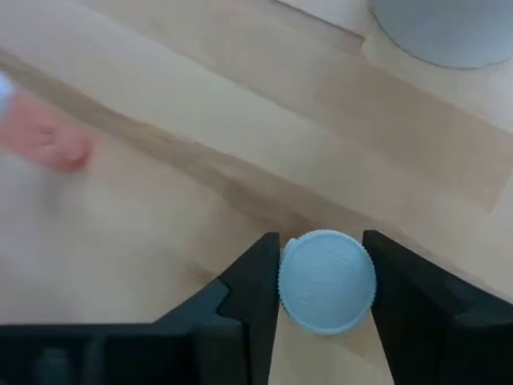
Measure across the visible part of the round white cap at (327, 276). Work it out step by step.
Physical size ≈ 2.6 cm
Endpoints: (327, 229), (327, 335)
Apparent size = 335 − 229 = 106 px
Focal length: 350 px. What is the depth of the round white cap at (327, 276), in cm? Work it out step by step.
Depth = focal length × physical size / apparent size = 350 × 2.6 / 106 = 8.6 cm
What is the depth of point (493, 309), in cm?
6.2
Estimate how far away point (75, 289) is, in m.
0.165
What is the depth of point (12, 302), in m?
0.165
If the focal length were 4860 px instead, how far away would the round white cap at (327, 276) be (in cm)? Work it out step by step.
Depth = focal length × physical size / apparent size = 4860 × 2.6 / 106 = 119.2 cm
